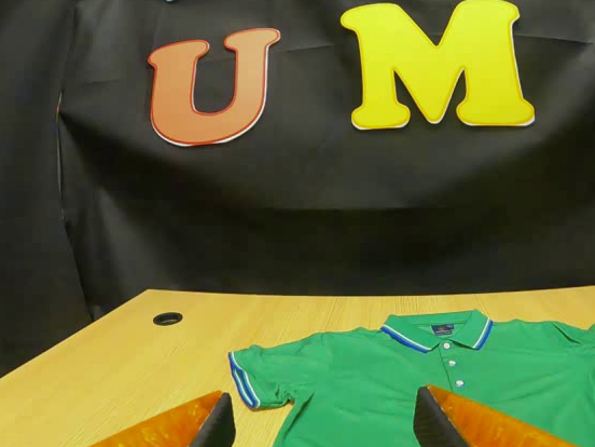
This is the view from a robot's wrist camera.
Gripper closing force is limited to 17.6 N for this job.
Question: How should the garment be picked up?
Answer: Pinch a fold of the fabric gently and lift slowly so it doesn't snag or stretch.

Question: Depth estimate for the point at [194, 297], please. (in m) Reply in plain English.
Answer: It's roughly 0.653 m from the lens.

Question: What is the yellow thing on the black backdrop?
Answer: It is a big cutout of the letter M.

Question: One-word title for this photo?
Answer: Laundry

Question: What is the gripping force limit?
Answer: The closing force is limited to 17.6 N.

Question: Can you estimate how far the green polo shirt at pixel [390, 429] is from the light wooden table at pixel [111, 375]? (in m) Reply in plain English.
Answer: It comes to 0.367 m.

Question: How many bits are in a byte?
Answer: Eight bits

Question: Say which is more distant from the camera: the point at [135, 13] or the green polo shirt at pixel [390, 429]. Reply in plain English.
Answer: Probably the point at [135, 13].

